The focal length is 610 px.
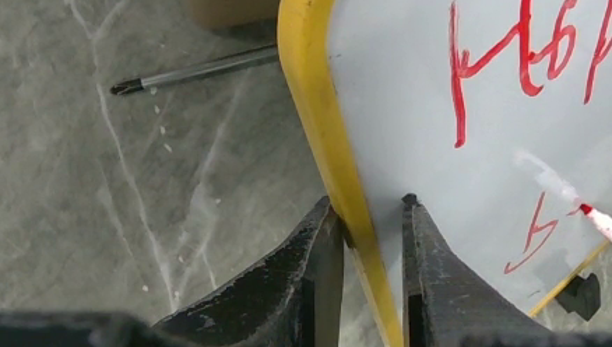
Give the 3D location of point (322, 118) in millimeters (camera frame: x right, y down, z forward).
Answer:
(3, -9, 103)

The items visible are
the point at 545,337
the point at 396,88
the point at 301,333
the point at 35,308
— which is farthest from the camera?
the point at 35,308

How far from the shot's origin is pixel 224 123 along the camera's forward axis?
315 millimetres

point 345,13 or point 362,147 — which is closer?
point 345,13

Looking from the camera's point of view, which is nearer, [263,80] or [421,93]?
[421,93]

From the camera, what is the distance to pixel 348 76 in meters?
0.100

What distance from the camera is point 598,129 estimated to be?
19.0cm

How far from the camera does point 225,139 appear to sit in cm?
31.5

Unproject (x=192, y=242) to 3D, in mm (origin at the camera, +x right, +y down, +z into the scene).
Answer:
(-54, 33, 307)

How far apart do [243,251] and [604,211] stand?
177 millimetres

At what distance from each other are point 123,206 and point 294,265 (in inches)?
8.64

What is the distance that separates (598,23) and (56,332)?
142mm

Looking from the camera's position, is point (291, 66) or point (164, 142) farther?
point (164, 142)

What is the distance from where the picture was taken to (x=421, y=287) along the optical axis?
8.9cm

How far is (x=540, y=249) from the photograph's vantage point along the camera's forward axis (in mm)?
240

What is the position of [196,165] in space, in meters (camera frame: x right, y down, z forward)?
(-0.053, -0.004, 0.311)

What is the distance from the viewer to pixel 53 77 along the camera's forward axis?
303 millimetres

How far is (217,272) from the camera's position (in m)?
0.309

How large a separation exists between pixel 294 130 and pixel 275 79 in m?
0.029

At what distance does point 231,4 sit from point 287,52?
0.645 feet

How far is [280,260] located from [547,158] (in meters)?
0.109

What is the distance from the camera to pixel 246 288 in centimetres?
9.2

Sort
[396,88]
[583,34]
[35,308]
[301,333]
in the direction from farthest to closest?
[35,308]
[583,34]
[396,88]
[301,333]
